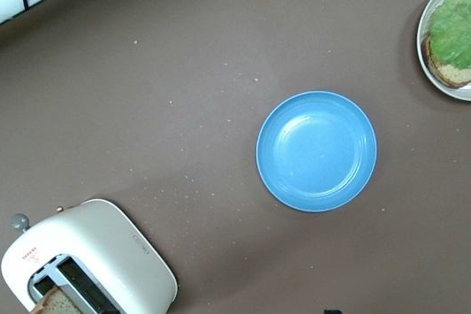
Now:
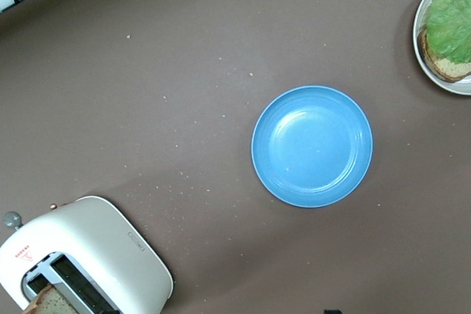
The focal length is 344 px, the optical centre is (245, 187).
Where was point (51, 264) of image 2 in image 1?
[58, 266]
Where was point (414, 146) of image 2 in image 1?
[417, 151]
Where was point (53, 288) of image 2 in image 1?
[59, 290]
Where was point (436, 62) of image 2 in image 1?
[440, 68]
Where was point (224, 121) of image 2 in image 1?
[229, 126]
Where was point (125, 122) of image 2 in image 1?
[132, 126]
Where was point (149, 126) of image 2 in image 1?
[155, 130]
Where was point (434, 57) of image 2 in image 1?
[438, 64]
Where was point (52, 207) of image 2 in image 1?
[59, 210]
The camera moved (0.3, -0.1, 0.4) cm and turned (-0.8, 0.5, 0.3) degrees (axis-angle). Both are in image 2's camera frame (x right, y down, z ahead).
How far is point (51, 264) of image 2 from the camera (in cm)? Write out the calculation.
Match in image 1: (58, 266)
Lens distortion: small
Corrected for the turn = (58, 266) rotated by (0.8, -0.5, -0.3) degrees = (55, 262)
Shift in x = 55 - 51 = 4 px, too small to triangulate
Depth by eye ≈ 44.9 cm
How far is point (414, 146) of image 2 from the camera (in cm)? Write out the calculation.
Match in image 1: (417, 151)
Lens distortion: small
Corrected for the turn = (417, 151) rotated by (0.8, -0.5, -0.3) degrees = (413, 145)
Shift in x = 413 - 414 = -1 px, too small to triangulate
Depth by eye ≈ 58.2 cm
